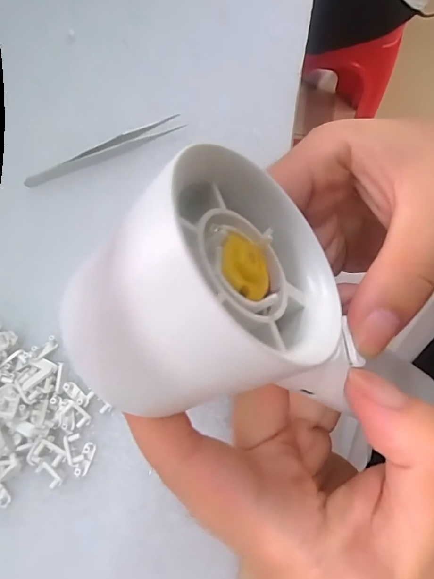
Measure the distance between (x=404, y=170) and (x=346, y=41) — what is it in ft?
2.374

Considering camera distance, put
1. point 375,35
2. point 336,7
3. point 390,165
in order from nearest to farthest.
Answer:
point 390,165, point 336,7, point 375,35

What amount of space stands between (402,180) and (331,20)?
0.675 meters

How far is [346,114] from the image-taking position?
44.52 inches

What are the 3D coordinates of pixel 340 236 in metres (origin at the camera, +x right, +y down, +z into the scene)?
(0.059, -0.026, 0.175)

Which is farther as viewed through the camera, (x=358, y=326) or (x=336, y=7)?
(x=336, y=7)

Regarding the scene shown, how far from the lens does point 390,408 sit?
0.105m

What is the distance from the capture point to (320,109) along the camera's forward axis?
3.853 feet

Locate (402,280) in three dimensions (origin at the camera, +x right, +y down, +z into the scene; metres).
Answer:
(0.060, -0.003, 0.117)

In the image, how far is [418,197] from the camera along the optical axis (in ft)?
0.421

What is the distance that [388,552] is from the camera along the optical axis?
10.5 centimetres

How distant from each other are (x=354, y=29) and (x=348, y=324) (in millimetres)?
757

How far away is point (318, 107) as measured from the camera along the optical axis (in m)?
1.177

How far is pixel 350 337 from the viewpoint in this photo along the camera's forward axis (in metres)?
0.120

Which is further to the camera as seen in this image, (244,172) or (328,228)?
(328,228)

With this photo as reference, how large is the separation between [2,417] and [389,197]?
0.223 meters

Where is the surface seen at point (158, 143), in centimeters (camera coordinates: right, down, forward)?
(-4.6, -11.3, 28.2)

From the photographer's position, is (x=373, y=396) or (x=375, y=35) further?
(x=375, y=35)

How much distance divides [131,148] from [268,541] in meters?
0.266

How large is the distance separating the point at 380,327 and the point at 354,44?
0.786 meters

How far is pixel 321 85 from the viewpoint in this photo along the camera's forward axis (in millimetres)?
1146

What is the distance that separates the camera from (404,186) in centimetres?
13.3

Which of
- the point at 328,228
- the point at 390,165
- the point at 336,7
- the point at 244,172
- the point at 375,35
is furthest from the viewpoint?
the point at 375,35
